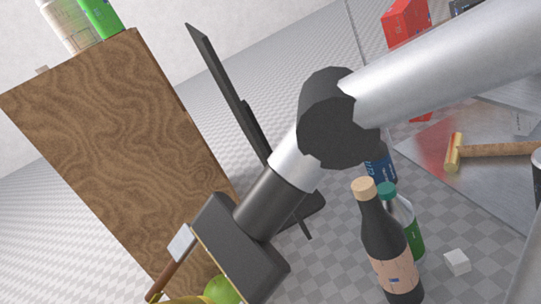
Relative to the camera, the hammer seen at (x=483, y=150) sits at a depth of 27.6 in.
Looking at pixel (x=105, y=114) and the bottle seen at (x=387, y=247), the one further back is pixel (x=105, y=114).
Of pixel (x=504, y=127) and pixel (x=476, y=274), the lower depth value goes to pixel (x=476, y=274).
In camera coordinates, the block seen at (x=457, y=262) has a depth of 20.8 in.
